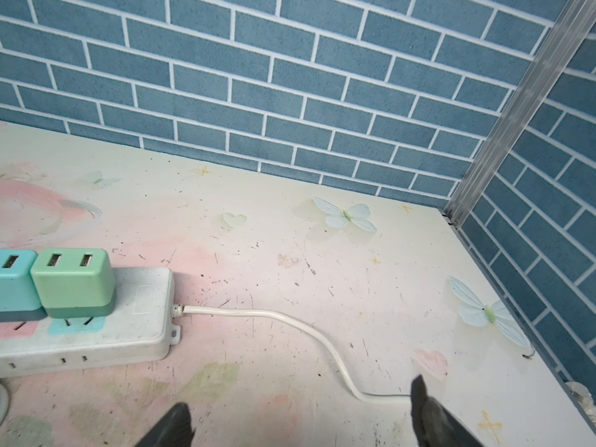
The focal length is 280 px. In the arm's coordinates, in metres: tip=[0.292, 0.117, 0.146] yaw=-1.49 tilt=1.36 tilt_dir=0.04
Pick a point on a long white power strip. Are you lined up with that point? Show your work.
Long white power strip: at (136, 333)
Spot straight below the gripper: below the picture
Offset right in the picture ≈ -0.107 m
Offset up in the picture ≈ 0.091 m
Picture right, in the arm's axes = (cos(yaw), sin(yaw)) = (cos(-1.49), sin(-1.49)) = (0.081, -0.997)
Picture up, in the arm's axes = (-sin(yaw), cos(yaw)) = (0.997, 0.081)
Move = offset right · picture right + offset up · picture up = -0.107 · (0.081, -0.997) + 0.091 · (0.997, 0.081) = (0.082, 0.114) m
New position = tip + move = (0.292, 0.117) + (0.082, 0.114) = (0.374, 0.231) m
Distance to move = √(0.082² + 0.114²) = 0.140 m
Lined up (within 0.02 m)? 0.140 ≥ 0.02, so no
